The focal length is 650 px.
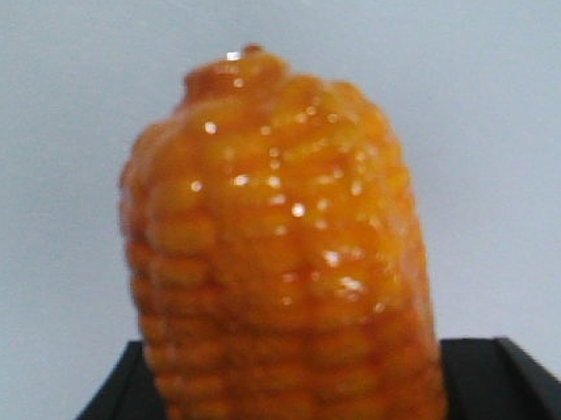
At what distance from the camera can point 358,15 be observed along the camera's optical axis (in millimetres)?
238

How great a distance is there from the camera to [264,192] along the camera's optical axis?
3.14 inches

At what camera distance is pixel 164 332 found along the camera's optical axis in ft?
0.28

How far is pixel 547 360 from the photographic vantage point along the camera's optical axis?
23.3 cm

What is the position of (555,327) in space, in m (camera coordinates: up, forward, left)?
(-0.043, 0.233, -0.100)

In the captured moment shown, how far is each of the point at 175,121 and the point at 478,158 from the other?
17.3cm

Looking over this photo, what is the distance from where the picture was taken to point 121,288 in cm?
23.5

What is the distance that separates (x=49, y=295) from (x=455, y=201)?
150mm

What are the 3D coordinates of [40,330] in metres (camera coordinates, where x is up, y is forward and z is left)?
(-0.043, 0.235, 0.085)

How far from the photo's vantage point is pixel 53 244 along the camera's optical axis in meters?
0.24

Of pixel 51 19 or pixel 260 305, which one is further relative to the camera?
pixel 51 19

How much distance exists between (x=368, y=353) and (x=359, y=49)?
17.4 centimetres

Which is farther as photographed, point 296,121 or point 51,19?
point 51,19

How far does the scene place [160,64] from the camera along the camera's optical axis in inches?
9.36

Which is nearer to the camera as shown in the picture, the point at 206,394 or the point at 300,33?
the point at 206,394

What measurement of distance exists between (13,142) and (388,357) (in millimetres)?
193

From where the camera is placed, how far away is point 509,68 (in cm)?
23.6

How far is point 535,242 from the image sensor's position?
9.23 inches

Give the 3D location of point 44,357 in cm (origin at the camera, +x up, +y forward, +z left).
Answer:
(-5.3, 23.5, 8.4)

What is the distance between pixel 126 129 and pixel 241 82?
0.16 m

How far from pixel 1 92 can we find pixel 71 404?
0.375ft
